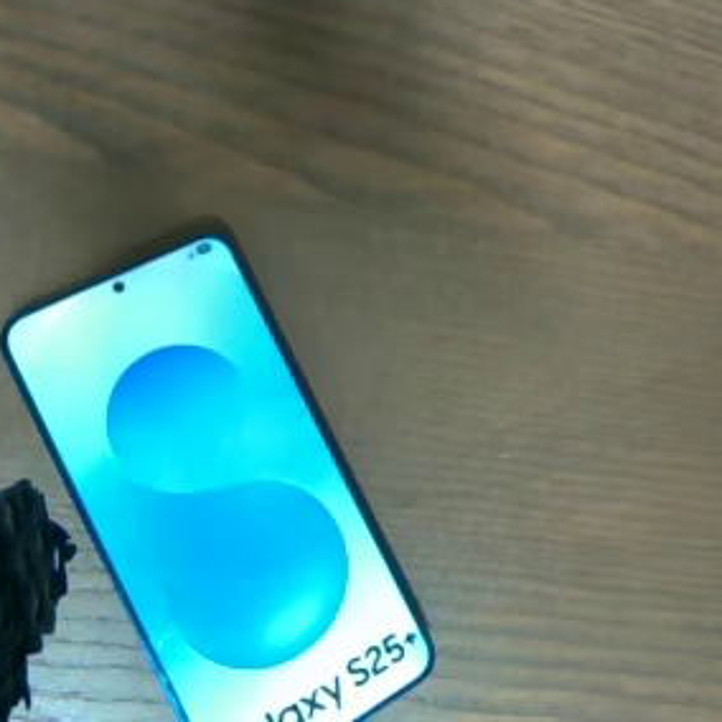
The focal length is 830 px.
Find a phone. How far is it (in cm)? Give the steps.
Position in the image: (176, 415)
Edges: (103, 557), (333, 442)
Span in pixels = √((333 - 103)² + (557 - 442)²) = 257 px
Physical span ≈ 7.5 cm
Depth = focal length × physical span / span in pixels = 830 × 7.5 / 257 = 24.2 cm
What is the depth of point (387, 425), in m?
0.28
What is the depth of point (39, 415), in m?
0.24
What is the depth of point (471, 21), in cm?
31.8
